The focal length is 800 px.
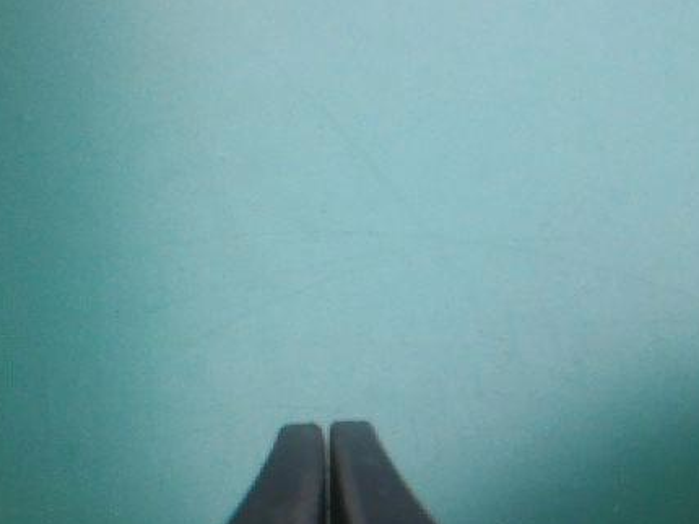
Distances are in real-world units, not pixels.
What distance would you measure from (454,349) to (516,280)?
0.046 meters

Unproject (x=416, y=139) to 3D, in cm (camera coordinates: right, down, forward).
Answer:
(3.3, -6.0, 39.2)

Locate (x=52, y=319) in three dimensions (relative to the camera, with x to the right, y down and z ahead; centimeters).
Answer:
(-12.2, 2.4, 32.7)

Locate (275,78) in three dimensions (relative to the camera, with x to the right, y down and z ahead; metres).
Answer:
(-0.036, -0.089, 0.388)

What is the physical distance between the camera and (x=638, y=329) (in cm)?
37.9

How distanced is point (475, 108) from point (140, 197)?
170mm

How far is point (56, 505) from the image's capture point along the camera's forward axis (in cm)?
30.3

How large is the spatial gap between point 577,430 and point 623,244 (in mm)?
95

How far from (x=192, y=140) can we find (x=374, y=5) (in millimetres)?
123

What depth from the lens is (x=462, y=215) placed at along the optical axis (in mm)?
382

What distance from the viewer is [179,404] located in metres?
0.325

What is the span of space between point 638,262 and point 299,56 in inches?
7.53

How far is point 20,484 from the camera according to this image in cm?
30.3

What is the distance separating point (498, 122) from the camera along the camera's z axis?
1.325 feet

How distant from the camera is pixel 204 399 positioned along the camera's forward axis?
0.328 meters

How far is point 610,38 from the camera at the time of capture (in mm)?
434

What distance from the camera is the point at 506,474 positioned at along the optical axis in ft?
1.128

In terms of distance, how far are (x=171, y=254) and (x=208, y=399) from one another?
0.066 metres
